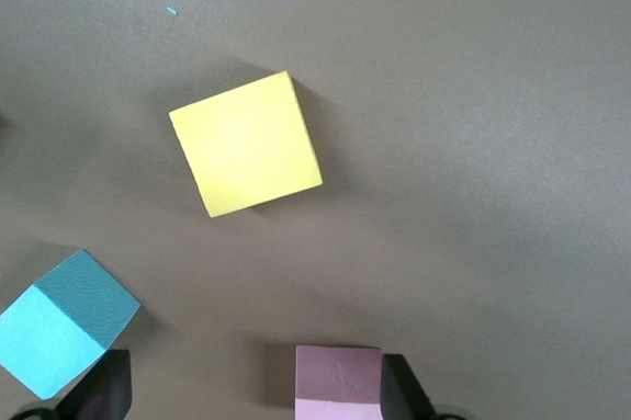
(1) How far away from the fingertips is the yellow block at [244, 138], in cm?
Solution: ~11.4 centimeters
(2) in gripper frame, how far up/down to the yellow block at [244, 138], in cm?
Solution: Up: 9.6 centimeters
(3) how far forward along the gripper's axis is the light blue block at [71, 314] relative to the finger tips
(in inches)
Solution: ~3.7 inches
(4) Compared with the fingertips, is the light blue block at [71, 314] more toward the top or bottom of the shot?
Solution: Top
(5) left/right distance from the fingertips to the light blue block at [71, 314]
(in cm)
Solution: Left: 11.9 centimeters
